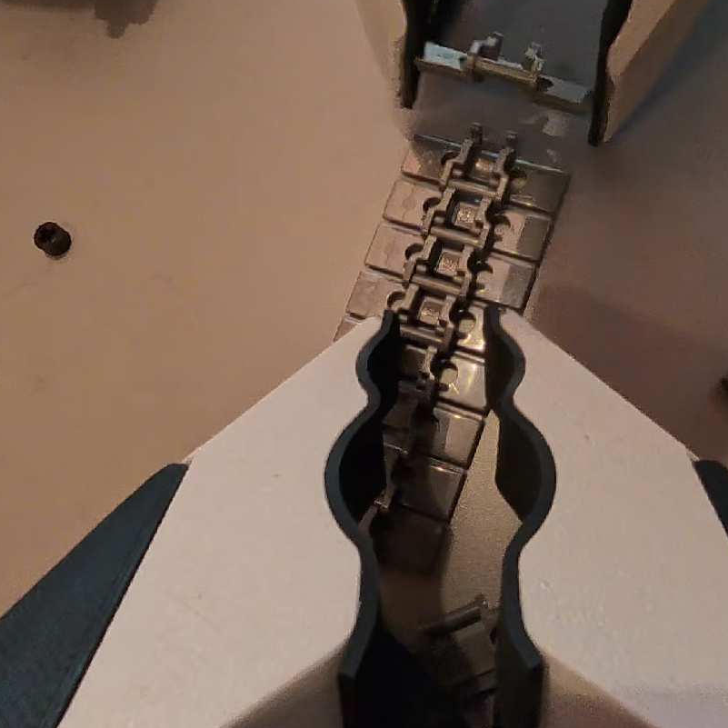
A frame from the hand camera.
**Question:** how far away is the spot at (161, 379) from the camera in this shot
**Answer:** Close to 17.8 cm.

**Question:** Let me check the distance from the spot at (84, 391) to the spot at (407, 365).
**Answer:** approx 7.8 cm

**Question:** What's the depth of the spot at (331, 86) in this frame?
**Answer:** It's roughly 18.9 cm from the lens.

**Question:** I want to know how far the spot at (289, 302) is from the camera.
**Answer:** 17.6 cm.

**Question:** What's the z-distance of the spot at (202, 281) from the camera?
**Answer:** Roughly 18.3 cm from the viewpoint.

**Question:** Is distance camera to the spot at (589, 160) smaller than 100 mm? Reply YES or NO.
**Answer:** NO

